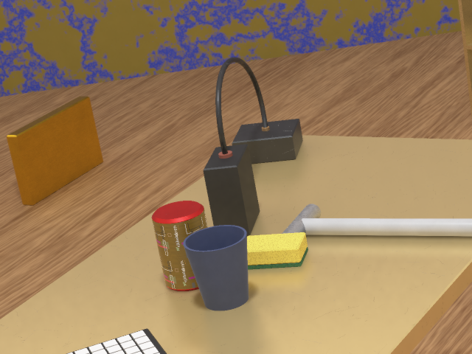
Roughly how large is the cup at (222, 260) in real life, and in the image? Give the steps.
Physical span ≈ 11.7 cm
Edge pixels: (211, 227), (237, 306)
Apparent span = √((237 − 211)² + (306 − 227)²) = 83 px
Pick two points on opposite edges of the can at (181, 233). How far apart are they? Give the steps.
Physical span ≈ 12.5 cm
Edge pixels: (175, 202), (193, 290)
Apparent span = √((193 − 175)² + (290 − 202)²) = 90 px
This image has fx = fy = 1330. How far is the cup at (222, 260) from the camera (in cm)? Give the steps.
Depth = focal length × physical span / apparent span = 1330 × 11.7 / 83 = 187.5 cm
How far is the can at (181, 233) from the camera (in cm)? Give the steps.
Depth = focal length × physical span / apparent span = 1330 × 12.5 / 90 = 184.7 cm
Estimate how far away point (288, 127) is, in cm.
231.8
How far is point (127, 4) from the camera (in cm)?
528.1
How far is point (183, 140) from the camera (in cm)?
449.3
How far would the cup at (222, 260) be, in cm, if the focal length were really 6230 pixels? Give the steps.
Depth = focal length × physical span / apparent span = 6230 × 11.7 / 83 = 878.2 cm
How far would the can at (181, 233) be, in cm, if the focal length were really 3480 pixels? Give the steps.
Depth = focal length × physical span / apparent span = 3480 × 12.5 / 90 = 483.3 cm
